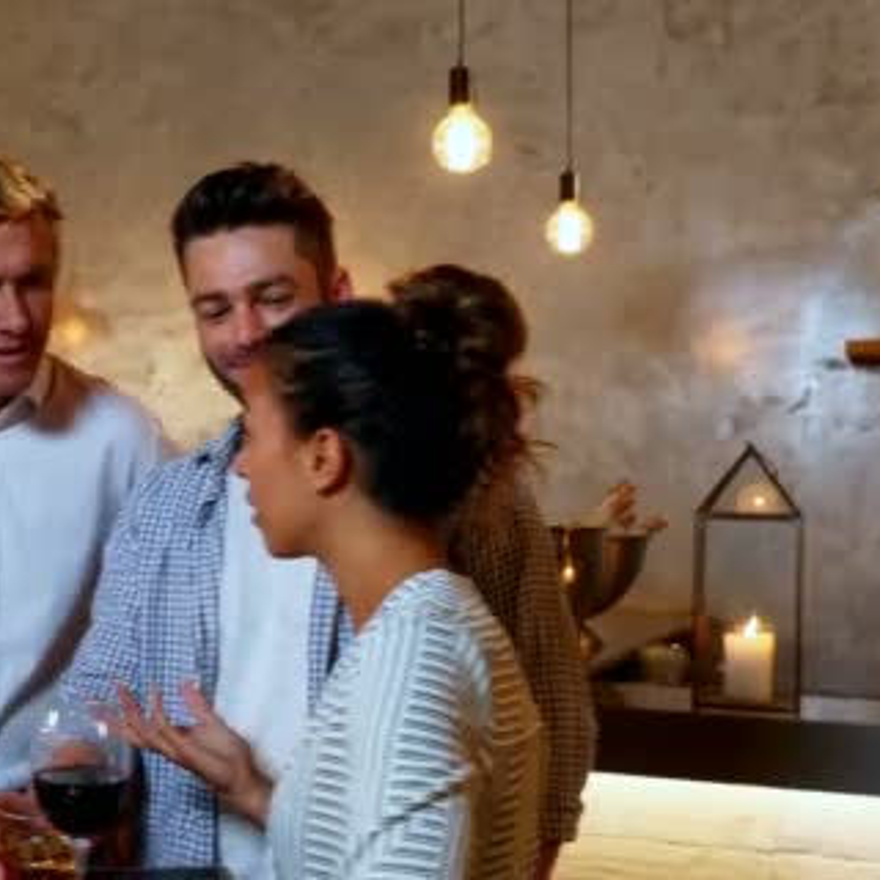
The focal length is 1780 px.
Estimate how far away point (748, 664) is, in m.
3.154
